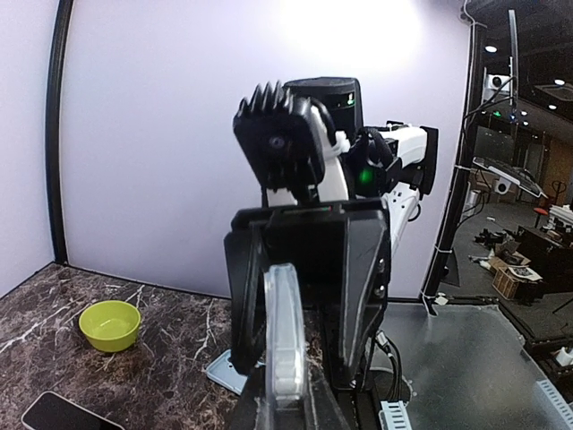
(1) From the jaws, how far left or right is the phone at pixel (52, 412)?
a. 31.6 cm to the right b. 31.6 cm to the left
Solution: b
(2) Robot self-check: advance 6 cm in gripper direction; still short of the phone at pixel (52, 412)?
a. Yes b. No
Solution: a
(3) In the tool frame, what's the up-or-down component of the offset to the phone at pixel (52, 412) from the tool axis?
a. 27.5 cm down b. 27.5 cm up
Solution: a
